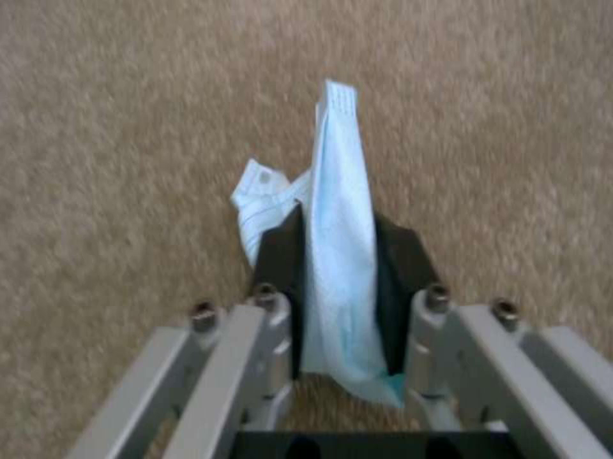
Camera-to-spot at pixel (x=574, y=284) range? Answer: 5.5 inches
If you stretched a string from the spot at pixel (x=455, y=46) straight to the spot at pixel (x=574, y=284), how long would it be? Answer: 5.1 inches
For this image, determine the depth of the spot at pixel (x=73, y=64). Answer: 8.1 inches
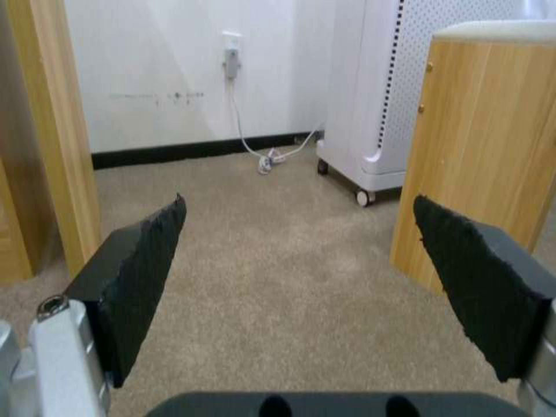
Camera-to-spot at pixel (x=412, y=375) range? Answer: 18.7 inches
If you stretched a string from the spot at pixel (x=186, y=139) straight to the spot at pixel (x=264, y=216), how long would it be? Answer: 19.9 inches
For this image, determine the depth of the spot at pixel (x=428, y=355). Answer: 19.9 inches
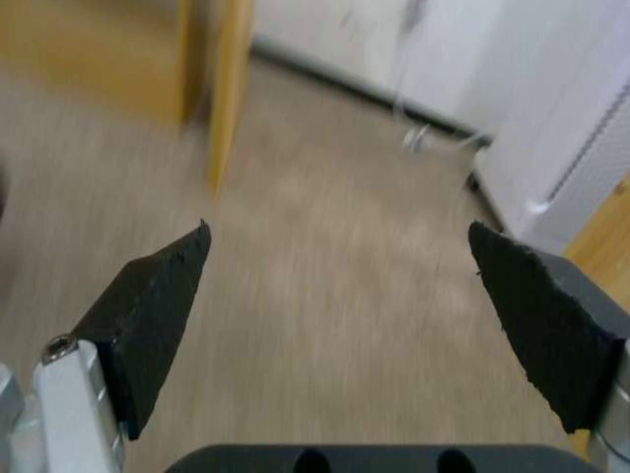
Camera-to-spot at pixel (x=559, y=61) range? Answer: 30.6 inches
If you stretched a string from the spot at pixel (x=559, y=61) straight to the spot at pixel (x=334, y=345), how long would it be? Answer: 30.3 inches
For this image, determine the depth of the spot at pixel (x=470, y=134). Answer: 51.5 inches
